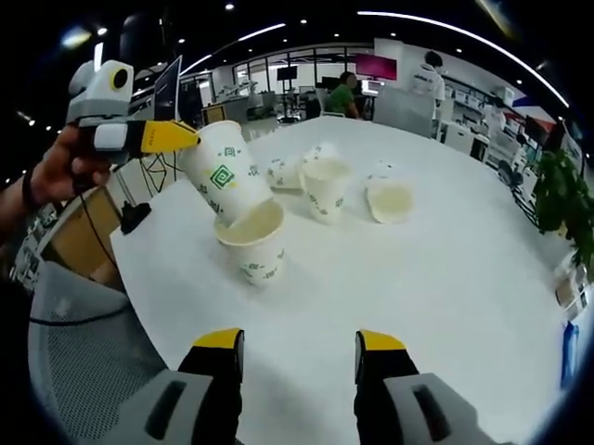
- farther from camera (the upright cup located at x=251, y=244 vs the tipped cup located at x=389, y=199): tipped cup
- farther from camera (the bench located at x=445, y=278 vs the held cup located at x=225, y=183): bench
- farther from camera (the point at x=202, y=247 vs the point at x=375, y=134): point at x=375, y=134
